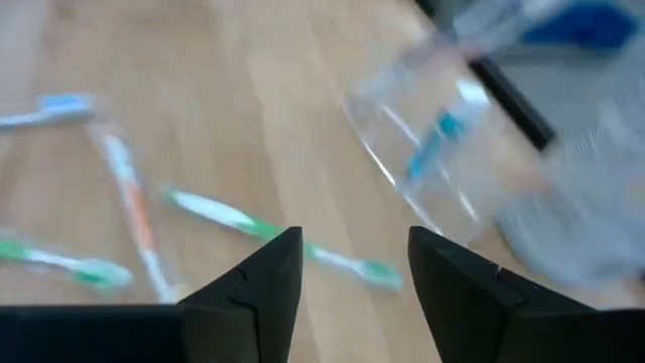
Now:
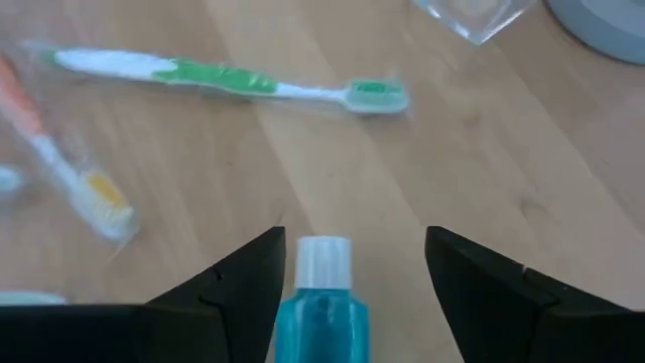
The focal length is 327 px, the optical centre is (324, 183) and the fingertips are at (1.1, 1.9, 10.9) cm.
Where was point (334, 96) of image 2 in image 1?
[353, 266]
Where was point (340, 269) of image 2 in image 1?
out of view
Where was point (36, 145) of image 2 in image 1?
[147, 257]
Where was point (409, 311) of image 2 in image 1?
out of view
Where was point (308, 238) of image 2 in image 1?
out of view
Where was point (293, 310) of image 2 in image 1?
out of view
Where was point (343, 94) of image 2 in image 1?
[359, 266]
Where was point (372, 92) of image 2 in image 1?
[378, 271]
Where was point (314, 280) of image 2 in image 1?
out of view
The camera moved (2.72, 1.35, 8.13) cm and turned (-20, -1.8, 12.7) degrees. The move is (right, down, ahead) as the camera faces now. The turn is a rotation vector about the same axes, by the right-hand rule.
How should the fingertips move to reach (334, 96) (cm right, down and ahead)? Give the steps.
Match in image 1: (353, 266)
Lens distortion: small
Without the rotation = (353, 266) rotated by (20, 1.8, -12.7) degrees = (367, 142)
Disparity in y = 142 - 96 = 46 px
Pixels from centre = 142 - 183 = -41 px
Depth = (focal length * move down - pixels from centre * move ahead) / disparity = (327 * 1.35 - (-41) * 8.13) / 46 = (441.45 - (-333.33)) / 46 = 774.78 / 46 = 16.8 cm
Right of the camera = (x - centre x) * depth / focal length = (334 - 324) * 16.8 / 327 = 0.5 cm
Down from the camera = (y - centre y) * depth / focal length = (96 - 183) * 16.8 / 327 = -4.5 cm
From the fingertips = (right, down, depth) - fingertips = (0.5, -4.5, 16.8) - (1.1, 1.9, 10.9) = (-0.6, -6.4, 5.9) cm
Between the fingers? no
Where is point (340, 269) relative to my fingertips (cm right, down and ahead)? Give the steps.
Match in image 1: out of view, so can't triangulate
Depth ~ 12.4 cm
Right of the camera = (x - centre x) * depth / focal length = (340 - 324) * 12.4 / 327 = 0.6 cm
Down from the camera = (y - centre y) * depth / focal length = (269 - 183) * 12.4 / 327 = 3.3 cm
From the fingertips = (right, down, depth) - fingertips = (0.6, 3.3, 12.4) - (1.1, 1.9, 10.9) = (-0.5, 1.4, 1.5) cm
Between the fingers? no
